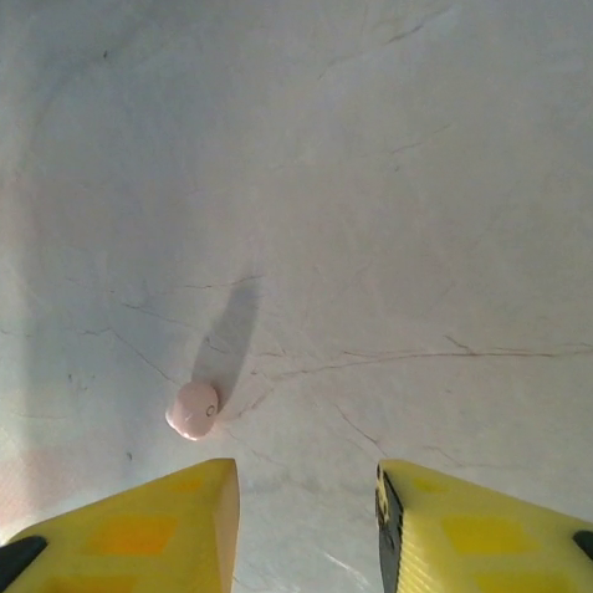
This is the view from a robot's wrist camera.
Q: Tell me the distance from the camera to the loose pink earbud near (x=194, y=409).
A: Approximately 17.3 cm.
Q: Tell me how wide the loose pink earbud near (x=194, y=409) is.
A: Approximately 1.7 cm.
